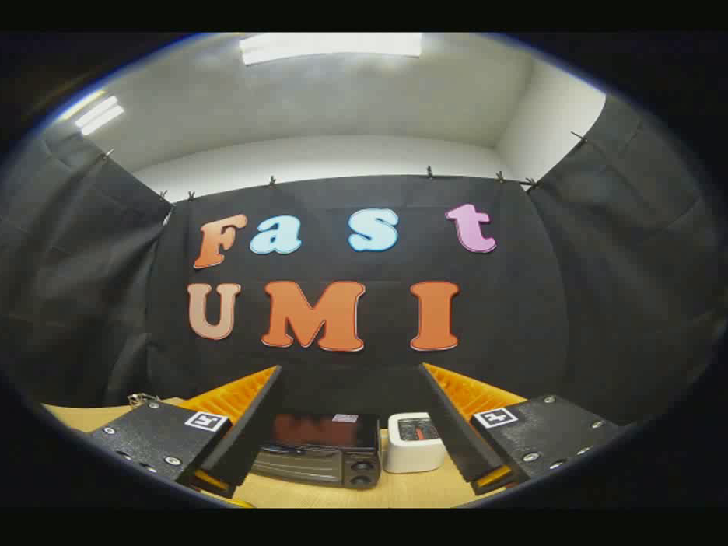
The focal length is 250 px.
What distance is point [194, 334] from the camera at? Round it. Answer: 96 cm
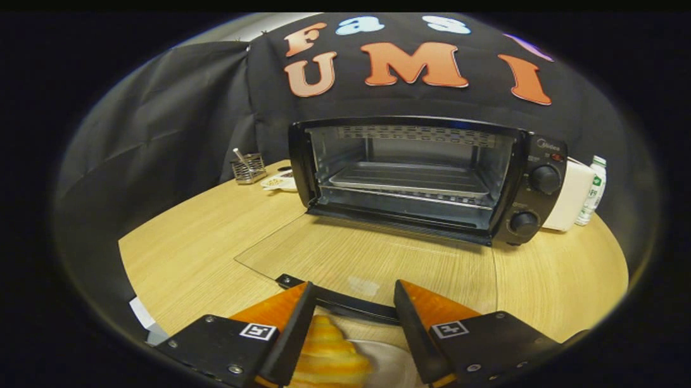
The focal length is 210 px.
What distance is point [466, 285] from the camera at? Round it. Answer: 18 cm
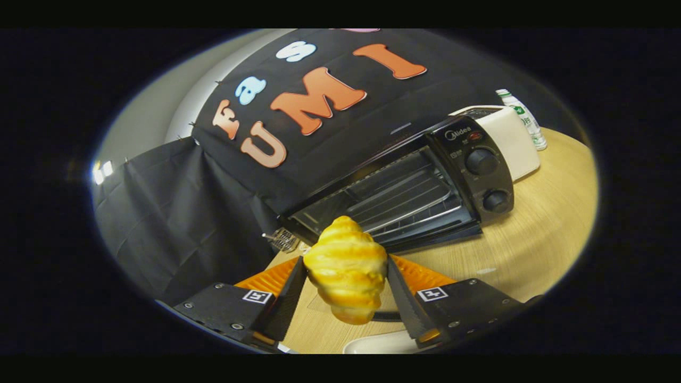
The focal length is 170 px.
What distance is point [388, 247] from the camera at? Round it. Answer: 28 cm
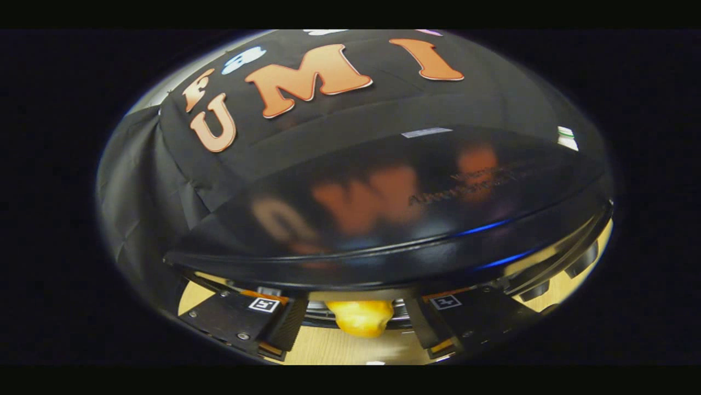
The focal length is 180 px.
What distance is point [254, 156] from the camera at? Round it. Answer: 65 cm
